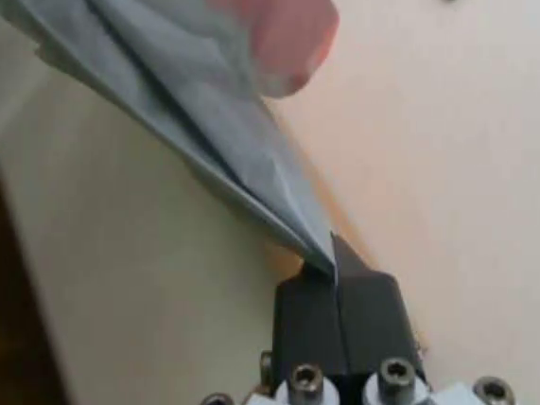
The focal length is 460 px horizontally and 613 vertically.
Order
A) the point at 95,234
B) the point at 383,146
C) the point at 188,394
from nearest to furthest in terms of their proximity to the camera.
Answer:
the point at 188,394 < the point at 95,234 < the point at 383,146

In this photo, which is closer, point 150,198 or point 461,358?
point 150,198

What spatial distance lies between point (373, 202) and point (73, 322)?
373 millimetres

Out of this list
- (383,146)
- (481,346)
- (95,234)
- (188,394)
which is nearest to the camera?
(188,394)

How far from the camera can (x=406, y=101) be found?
569mm

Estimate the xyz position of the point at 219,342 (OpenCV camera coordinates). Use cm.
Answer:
(-2.6, 5.6, 24.5)

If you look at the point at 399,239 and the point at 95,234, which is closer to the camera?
the point at 95,234

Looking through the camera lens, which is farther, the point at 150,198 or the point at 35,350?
the point at 35,350

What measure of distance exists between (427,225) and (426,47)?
0.558ft

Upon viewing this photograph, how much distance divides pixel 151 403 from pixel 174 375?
0.019 meters

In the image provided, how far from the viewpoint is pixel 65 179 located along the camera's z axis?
0.321 metres

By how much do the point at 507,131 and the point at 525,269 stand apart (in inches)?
4.69

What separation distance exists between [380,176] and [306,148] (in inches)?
4.15

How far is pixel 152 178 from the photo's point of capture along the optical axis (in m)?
0.284

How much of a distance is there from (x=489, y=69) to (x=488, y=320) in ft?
0.720

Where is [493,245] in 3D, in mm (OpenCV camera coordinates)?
(247, 36, 495)

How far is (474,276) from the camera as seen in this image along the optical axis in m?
0.499

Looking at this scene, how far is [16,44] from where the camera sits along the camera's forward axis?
0.376m

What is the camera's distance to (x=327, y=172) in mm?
600

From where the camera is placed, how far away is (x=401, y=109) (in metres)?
0.571

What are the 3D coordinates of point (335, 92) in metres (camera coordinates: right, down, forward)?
(0.088, -0.110, 0.617)

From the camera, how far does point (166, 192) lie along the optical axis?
277 mm

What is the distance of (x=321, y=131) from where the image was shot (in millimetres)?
615
